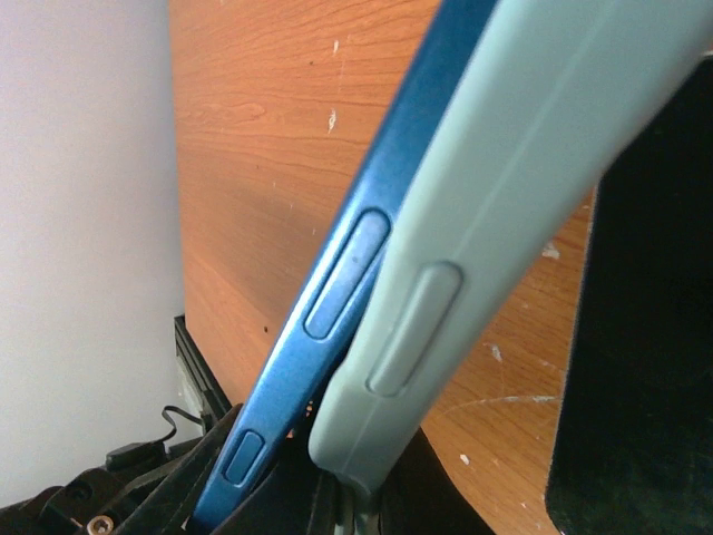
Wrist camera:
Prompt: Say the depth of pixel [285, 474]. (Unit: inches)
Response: 2.4

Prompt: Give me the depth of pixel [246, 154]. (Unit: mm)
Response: 367

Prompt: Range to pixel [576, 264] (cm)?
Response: 13.6

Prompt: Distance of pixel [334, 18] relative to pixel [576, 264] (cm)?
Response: 18.2

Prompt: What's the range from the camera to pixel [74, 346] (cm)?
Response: 67.0

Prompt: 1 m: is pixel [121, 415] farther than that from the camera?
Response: No

